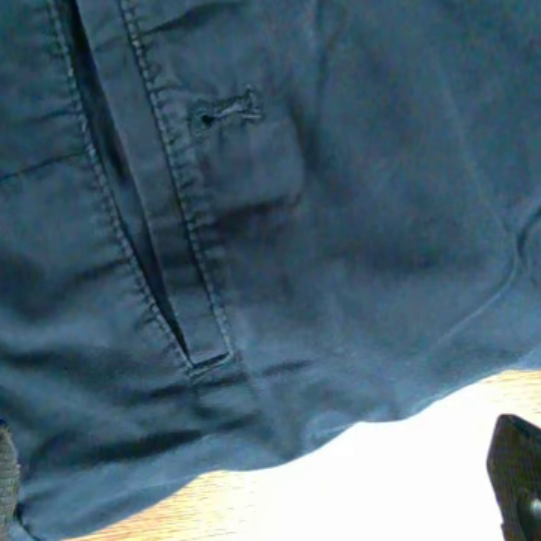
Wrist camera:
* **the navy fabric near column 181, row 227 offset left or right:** Left 0.9 inches.
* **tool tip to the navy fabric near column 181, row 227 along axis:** 2.9 inches.
